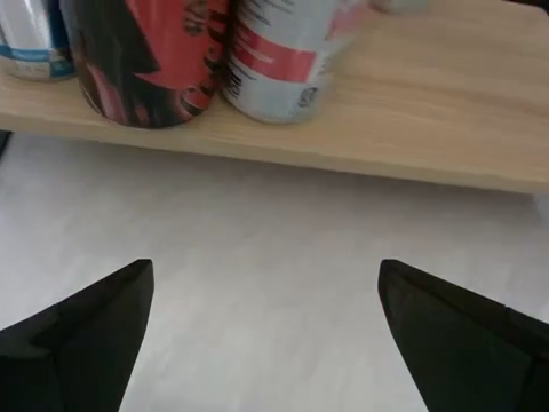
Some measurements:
Question: wrist view, fingers at the white canned beverage located at [293, 33], up or down?
Answer: up

Question: How far does the TCP still need to travel forward to reach the level of the can located at [146, 41]?
Answer: 0.045 metres

Question: How far forward until the jaws are level with the white canned beverage located at [293, 33]?
Answer: 0.064 metres

Question: Report the horizontal and vertical correction that brings the gripper in line with the can located at [146, 41].
Answer: left 0.039 metres, up 0.066 metres

Question: To center the gripper on the white canned beverage located at [293, 33], go left or right?
Answer: right

